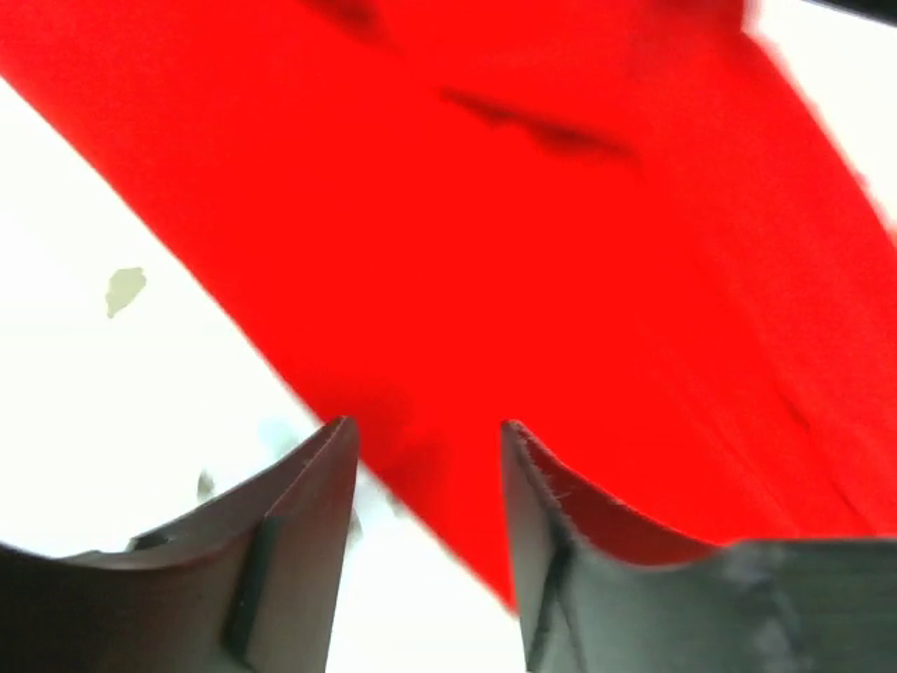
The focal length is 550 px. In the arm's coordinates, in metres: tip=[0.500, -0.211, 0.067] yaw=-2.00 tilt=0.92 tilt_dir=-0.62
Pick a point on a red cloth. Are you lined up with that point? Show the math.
Red cloth: pixel (561, 253)
Going straight down, the gripper lands at: (404, 418)
Gap right in the picture ≈ 0.055 m
Gap up in the picture ≈ 0.059 m
Picture right, in the arm's axes = (cos(yaw), sin(yaw)) = (cos(-2.00), sin(-2.00)) = (-0.416, -0.909)
Picture up, in the arm's axes = (-sin(yaw), cos(yaw)) = (0.909, -0.416)
Move = gap right × picture right + gap up × picture up = 0.055 × (-0.416, -0.909) + 0.059 × (0.909, -0.416) = (0.031, -0.075) m
Target = tip + move = (0.500, -0.211) + (0.031, -0.075) = (0.531, -0.286) m
Distance to move = √(0.031² + (-0.075)²) = 0.081 m
Lined up (within 0.02 m)? 0.081 ≥ 0.02, so no
